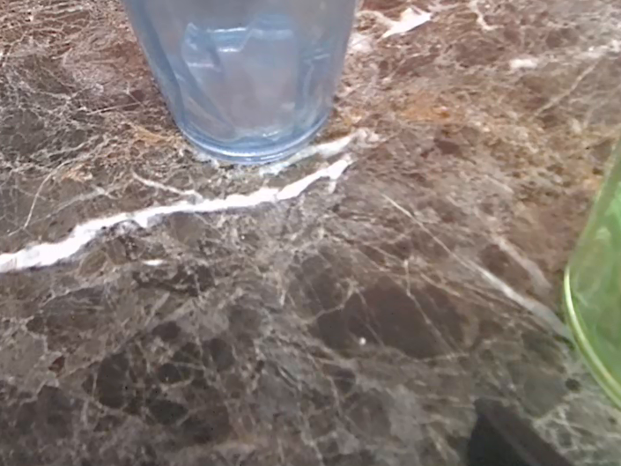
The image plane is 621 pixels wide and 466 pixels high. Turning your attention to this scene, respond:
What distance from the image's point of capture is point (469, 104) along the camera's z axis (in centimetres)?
21.3

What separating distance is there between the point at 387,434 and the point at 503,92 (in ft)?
0.369

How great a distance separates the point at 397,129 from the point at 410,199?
25 mm

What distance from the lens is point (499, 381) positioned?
17.4 cm

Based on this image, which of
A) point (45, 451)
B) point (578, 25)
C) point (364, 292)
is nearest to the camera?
point (45, 451)

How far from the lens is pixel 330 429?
0.167 meters

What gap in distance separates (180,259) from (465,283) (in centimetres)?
8.1

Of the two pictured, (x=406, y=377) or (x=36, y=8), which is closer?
(x=406, y=377)

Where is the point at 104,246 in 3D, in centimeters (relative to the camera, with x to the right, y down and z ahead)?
(-6.6, 0.4, 18.5)

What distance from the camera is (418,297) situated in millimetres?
183

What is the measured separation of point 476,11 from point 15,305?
190mm

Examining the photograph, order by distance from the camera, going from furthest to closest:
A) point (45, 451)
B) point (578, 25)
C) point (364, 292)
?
point (578, 25) → point (364, 292) → point (45, 451)

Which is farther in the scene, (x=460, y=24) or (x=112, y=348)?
(x=460, y=24)

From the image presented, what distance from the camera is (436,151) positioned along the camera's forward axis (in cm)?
20.4

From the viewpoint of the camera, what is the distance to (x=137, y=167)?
0.198m

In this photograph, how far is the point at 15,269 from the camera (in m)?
0.180

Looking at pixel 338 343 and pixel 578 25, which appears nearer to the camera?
pixel 338 343

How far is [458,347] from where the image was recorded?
177 millimetres

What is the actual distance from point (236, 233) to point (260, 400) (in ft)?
0.151

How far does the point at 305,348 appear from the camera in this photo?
6.88 inches

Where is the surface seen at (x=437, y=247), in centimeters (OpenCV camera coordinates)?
(3.5, 0.2, 19.0)

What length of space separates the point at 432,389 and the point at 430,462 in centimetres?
1.6

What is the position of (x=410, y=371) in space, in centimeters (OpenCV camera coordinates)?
(2.4, 3.2, 17.4)
